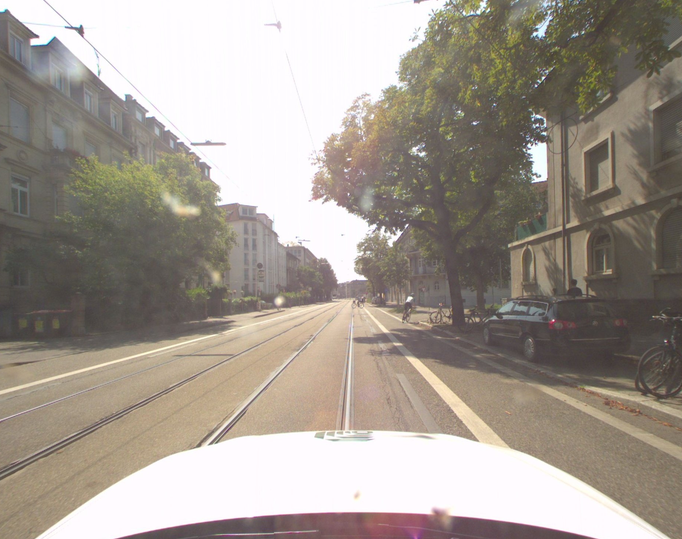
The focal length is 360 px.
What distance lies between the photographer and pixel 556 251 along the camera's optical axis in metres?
15.8

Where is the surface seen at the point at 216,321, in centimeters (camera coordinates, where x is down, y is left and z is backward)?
(358, 855, -2439)

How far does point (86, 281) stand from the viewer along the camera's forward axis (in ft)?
64.4

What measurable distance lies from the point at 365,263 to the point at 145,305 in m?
43.6

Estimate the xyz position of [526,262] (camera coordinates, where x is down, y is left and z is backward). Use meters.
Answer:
(-0.31, -9.59, -18.71)

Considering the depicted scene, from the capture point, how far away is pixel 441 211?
1628 centimetres

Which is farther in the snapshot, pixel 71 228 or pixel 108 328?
pixel 71 228

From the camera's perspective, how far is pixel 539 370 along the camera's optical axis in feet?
23.5

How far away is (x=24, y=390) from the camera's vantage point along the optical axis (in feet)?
19.7

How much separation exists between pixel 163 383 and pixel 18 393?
2269mm

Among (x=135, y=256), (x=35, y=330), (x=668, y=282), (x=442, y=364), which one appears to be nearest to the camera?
(x=442, y=364)

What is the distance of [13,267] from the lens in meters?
15.6

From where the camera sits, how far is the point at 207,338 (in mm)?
14020

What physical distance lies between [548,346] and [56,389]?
31.3ft

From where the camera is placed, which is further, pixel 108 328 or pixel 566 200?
pixel 108 328

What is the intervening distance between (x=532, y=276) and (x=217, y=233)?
18752mm

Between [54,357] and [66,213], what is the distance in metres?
13.9

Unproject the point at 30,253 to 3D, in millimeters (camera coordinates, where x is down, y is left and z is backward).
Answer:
(-677, 13971, -16126)

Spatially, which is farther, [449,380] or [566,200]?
[566,200]

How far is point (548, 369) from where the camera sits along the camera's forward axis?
23.3 ft

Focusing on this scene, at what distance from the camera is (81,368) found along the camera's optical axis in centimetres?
805

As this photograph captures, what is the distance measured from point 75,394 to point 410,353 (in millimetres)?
7144

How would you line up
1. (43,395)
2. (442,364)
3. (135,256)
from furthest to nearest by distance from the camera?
(135,256)
(442,364)
(43,395)
